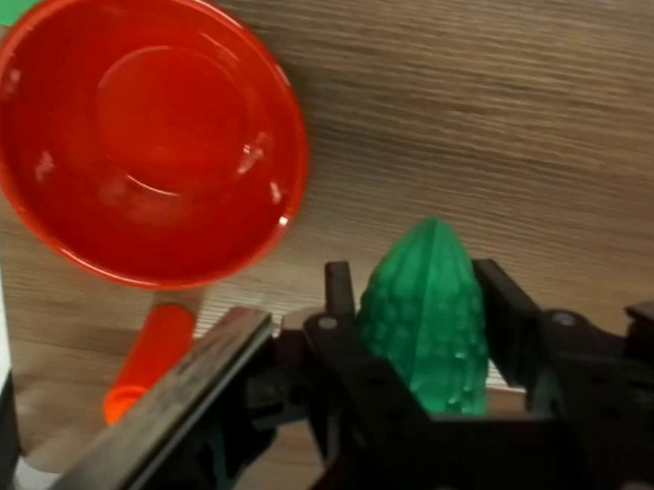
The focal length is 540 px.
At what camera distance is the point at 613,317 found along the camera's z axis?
0.362 m

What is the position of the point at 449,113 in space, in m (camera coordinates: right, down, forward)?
(0.067, -0.073, 0.297)

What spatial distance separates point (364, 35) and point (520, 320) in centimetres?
19.5

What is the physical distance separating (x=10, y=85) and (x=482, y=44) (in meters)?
0.233

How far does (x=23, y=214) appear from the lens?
0.892 feet

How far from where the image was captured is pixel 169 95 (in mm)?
295

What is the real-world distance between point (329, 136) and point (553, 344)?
0.695ft

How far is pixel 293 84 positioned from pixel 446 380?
20.4 cm

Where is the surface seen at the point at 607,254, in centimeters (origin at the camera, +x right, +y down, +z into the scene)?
(17.5, 0.6, 33.9)

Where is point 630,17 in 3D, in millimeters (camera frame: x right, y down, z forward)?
(152, -115, 272)

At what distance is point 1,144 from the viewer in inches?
10.36

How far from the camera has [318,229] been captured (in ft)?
1.099

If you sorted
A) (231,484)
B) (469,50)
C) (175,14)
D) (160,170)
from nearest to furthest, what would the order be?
1. (231,484)
2. (175,14)
3. (469,50)
4. (160,170)

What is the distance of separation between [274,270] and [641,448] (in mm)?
283

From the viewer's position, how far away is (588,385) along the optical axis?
0.098 meters

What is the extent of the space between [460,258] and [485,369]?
1.23 inches

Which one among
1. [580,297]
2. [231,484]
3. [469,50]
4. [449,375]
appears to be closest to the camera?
[231,484]

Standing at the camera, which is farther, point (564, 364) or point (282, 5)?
point (282, 5)

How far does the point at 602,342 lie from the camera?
126 mm

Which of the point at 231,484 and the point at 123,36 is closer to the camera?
the point at 231,484

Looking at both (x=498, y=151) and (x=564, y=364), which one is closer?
(x=564, y=364)

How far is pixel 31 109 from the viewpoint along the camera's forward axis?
10.63 inches

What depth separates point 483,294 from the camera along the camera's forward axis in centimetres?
15.8
